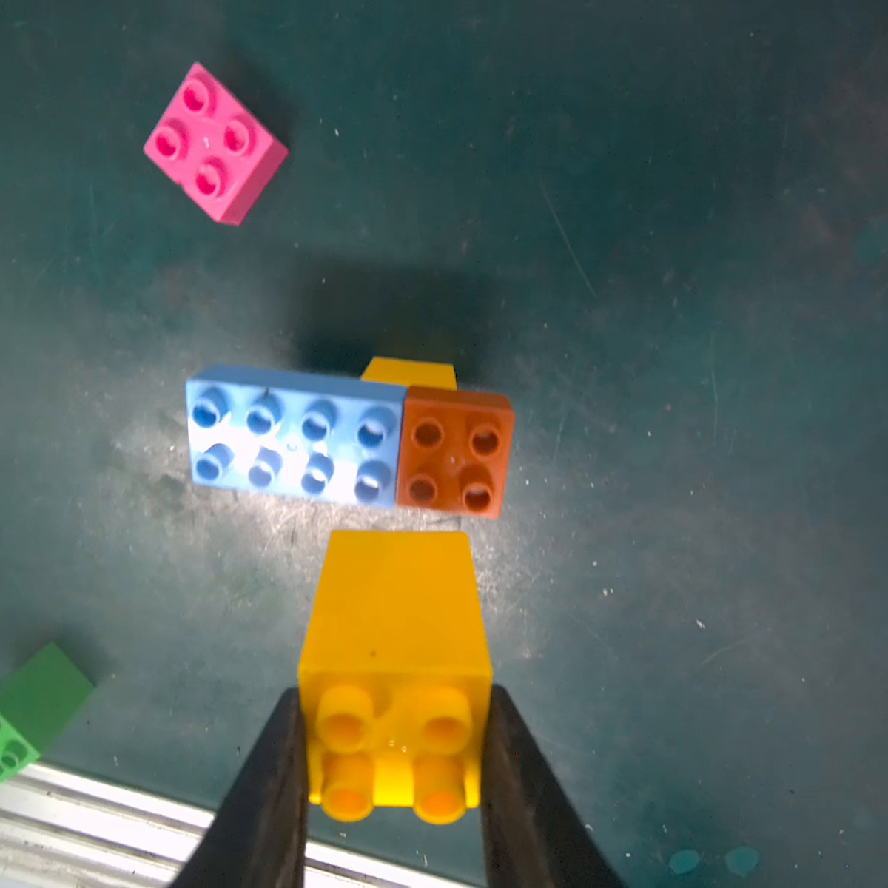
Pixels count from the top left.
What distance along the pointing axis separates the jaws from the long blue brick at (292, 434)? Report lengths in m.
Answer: Moving straight along its axis, the tool tip reaches the level of the long blue brick at (292, 434) after 0.068 m.
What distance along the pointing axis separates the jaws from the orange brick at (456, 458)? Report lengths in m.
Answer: Moving straight along its axis, the tool tip reaches the level of the orange brick at (456, 458) after 0.066 m.
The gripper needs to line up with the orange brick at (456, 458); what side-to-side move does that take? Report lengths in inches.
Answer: To be in line with the orange brick at (456, 458), the fingertips should slide 0.8 in right.
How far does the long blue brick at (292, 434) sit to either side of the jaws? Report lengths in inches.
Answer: Compared with the fingertips, the long blue brick at (292, 434) sits off to the side by 1.1 in left.
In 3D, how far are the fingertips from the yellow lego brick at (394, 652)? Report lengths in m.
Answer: From the fingertips, the distance to the yellow lego brick at (394, 652) comes to 0.021 m.
